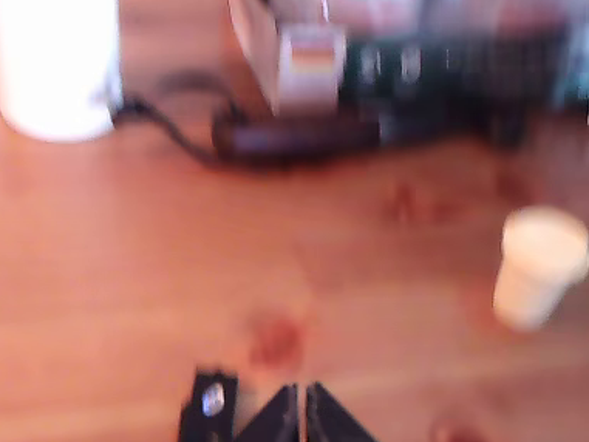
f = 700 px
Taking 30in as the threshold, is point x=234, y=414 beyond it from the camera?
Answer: No.
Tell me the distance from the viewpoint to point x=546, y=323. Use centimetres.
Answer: 32.9
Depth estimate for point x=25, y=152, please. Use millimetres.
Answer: 398
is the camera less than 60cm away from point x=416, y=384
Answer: Yes.
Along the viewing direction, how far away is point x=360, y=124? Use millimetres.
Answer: 420
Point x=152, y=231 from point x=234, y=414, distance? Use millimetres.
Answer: 123
